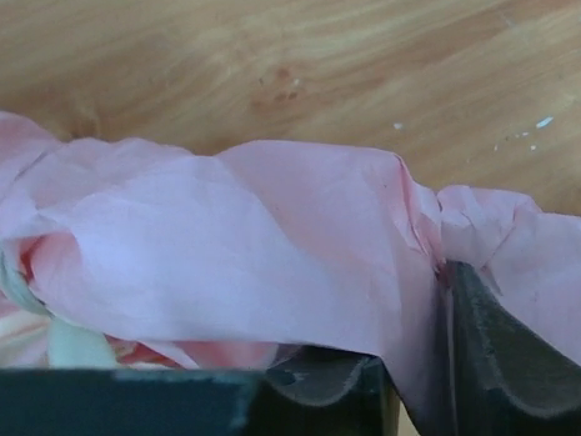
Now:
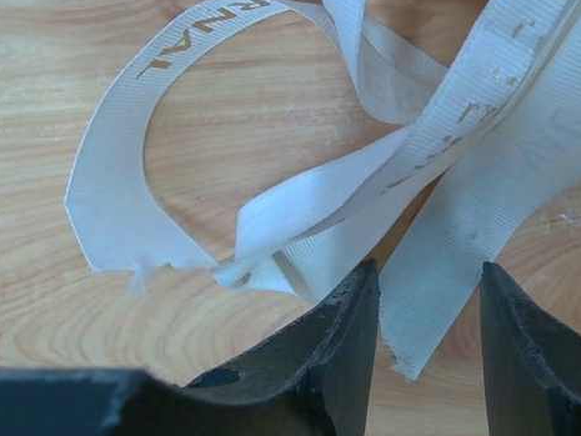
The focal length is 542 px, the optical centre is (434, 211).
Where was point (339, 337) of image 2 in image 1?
on the gripper
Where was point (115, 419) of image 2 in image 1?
on the gripper
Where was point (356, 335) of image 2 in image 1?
on the gripper
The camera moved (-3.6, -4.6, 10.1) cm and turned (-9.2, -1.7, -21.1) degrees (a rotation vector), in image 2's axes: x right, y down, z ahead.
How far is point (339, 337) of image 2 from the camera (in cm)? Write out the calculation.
In image 1: it moves with the camera, so can't triangulate
Depth ≈ 9.2 cm
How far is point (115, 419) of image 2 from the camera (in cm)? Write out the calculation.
In image 1: it moves with the camera, so can't triangulate
Depth ≈ 3.2 cm
